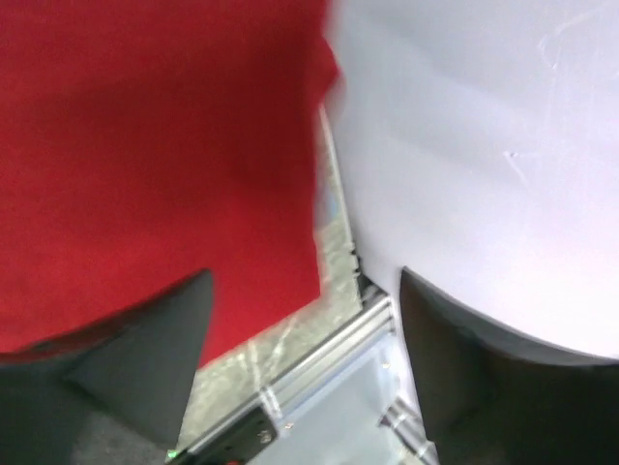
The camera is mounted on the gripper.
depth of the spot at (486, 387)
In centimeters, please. 6.8
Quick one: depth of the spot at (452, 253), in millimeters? 321
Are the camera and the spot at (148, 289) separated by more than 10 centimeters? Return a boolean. True
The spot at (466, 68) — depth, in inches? 8.5
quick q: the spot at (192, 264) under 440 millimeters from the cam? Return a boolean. True
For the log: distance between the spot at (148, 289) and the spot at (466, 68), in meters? 0.225
